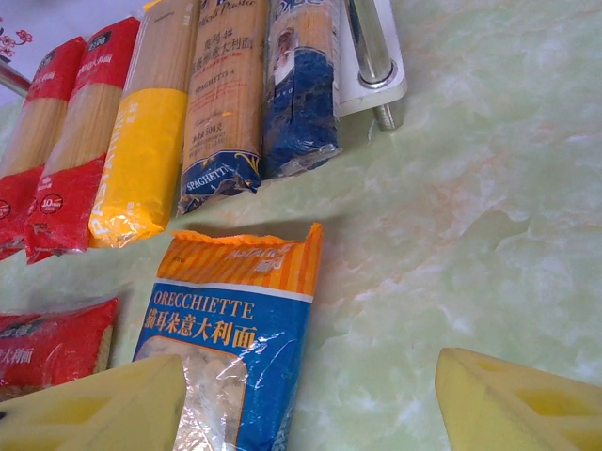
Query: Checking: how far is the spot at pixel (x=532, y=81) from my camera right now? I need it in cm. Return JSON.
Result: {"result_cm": 30.8}
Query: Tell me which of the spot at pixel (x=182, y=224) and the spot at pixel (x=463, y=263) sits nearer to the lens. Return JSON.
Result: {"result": "spot at pixel (x=463, y=263)"}
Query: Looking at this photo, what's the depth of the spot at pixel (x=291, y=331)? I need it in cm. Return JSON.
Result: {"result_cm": 25.4}
